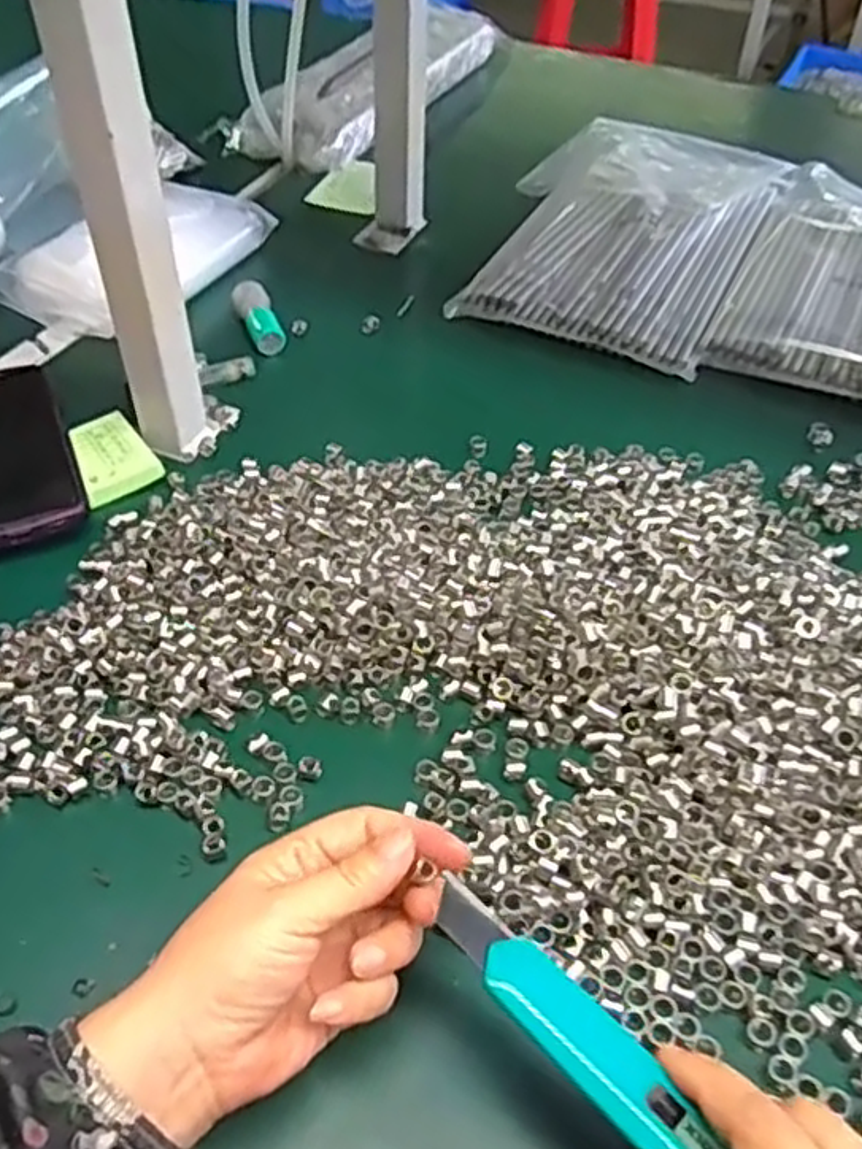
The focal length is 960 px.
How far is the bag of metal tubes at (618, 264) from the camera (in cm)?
76.1
